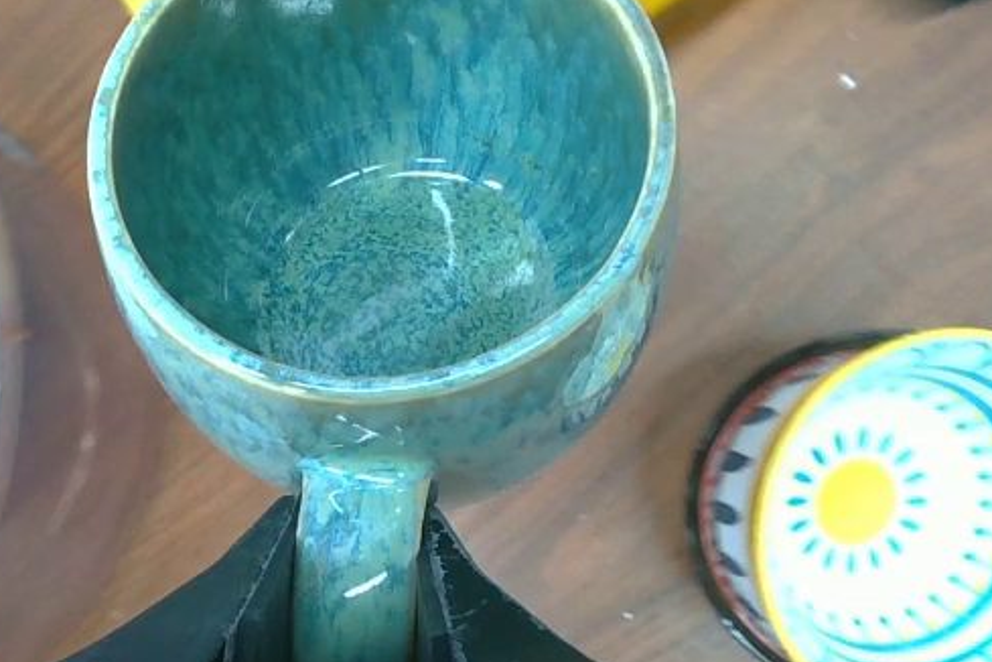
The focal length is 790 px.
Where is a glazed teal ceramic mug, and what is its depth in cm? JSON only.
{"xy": [384, 159], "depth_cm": 18.1}
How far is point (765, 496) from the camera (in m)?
0.23
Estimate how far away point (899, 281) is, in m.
0.33
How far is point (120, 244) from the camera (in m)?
0.12
